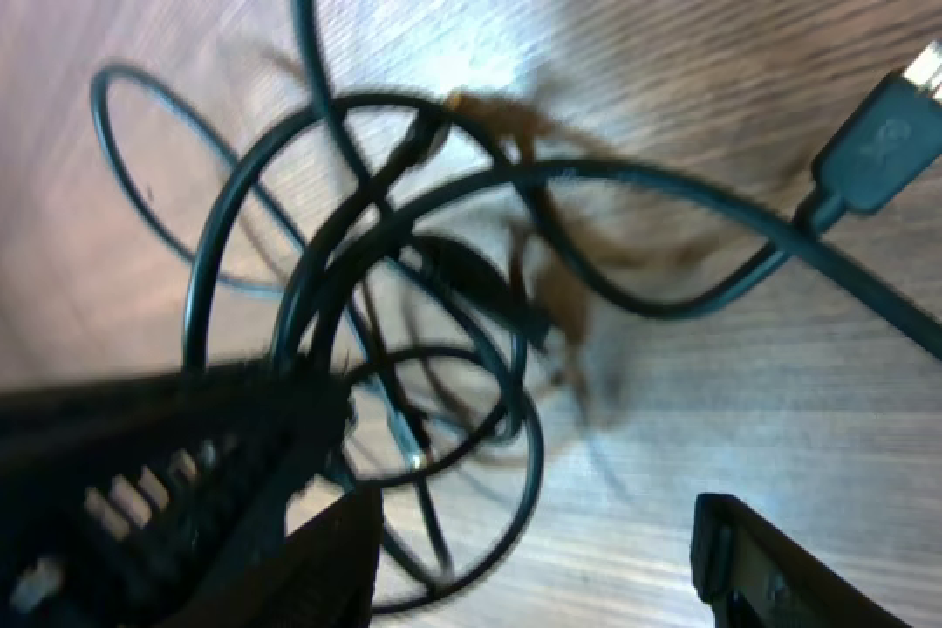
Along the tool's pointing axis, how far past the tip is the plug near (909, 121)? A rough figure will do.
0.02 metres
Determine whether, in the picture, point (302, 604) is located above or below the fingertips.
Below
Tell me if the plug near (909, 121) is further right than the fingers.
Yes
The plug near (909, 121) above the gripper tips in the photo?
Yes
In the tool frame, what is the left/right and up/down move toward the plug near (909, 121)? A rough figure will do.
Right by 0.06 metres; up by 0.06 metres
